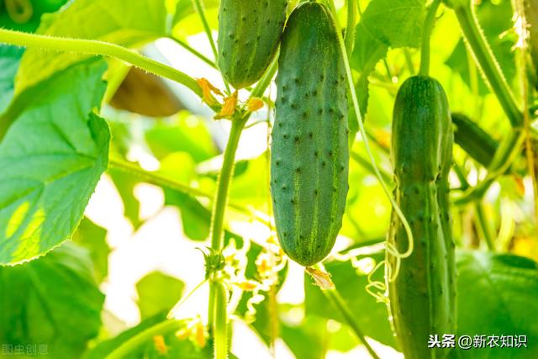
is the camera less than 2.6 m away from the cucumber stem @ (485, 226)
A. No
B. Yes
B. Yes

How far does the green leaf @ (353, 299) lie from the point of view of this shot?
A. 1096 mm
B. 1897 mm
A. 1096 mm

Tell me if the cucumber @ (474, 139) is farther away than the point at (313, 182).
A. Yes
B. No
A. Yes

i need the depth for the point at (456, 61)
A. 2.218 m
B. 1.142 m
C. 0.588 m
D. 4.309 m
B. 1.142 m

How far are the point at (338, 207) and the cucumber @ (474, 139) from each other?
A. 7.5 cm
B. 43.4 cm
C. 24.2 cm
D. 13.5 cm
C. 24.2 cm

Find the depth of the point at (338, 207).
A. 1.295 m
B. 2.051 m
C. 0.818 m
C. 0.818 m

